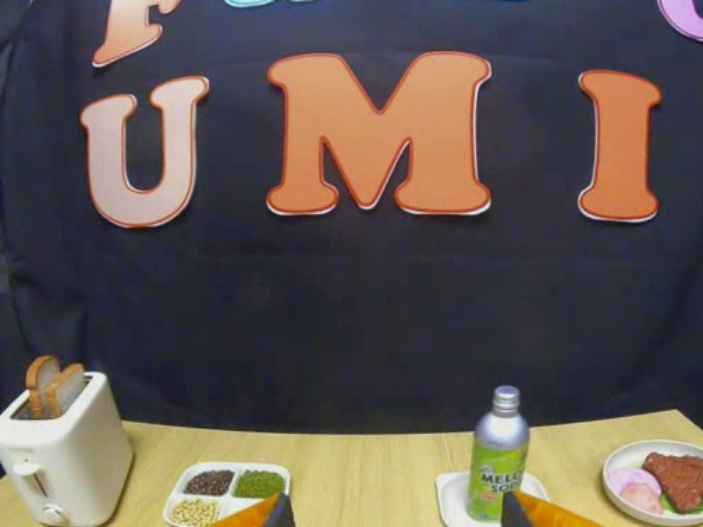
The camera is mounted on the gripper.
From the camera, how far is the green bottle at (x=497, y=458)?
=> 41.5 cm, roughly.
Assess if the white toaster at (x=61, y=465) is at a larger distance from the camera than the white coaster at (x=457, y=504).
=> nope
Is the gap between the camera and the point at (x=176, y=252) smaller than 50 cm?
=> nope
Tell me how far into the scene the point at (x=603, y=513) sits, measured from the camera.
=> The depth is 40.7 cm.
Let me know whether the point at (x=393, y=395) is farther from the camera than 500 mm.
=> yep
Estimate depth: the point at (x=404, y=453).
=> I'd say 63.8 cm.
